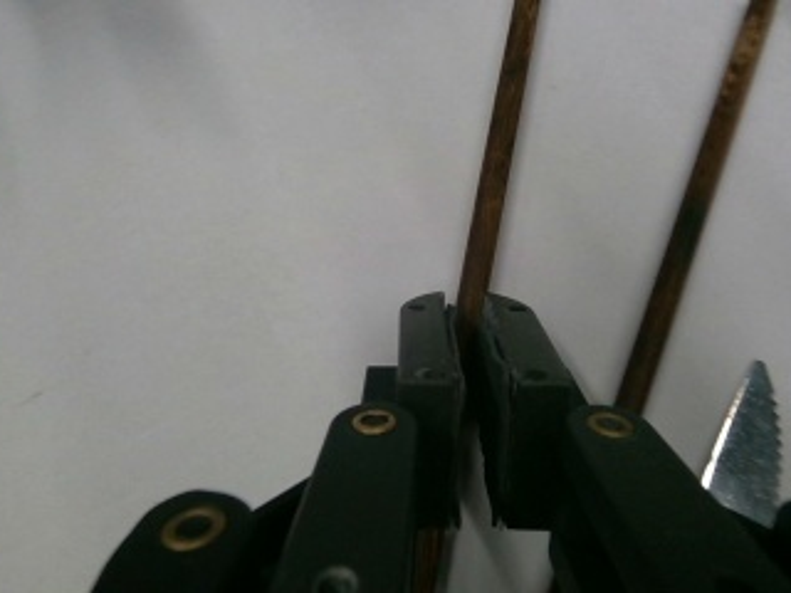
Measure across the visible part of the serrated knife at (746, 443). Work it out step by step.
Actual size ≈ 1.2 cm
Endpoints: (715, 443), (779, 443)
Apparent size = 779 − 715 = 64 px
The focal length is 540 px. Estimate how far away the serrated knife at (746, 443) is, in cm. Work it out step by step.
Depth = focal length × actual size / apparent size = 540 × 1.2 / 64 = 10.1 cm
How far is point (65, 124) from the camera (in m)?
0.143
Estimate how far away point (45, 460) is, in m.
0.112
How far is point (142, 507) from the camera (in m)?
0.108
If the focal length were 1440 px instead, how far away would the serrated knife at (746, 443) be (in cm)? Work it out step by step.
Depth = focal length × actual size / apparent size = 1440 × 1.2 / 64 = 27.0 cm
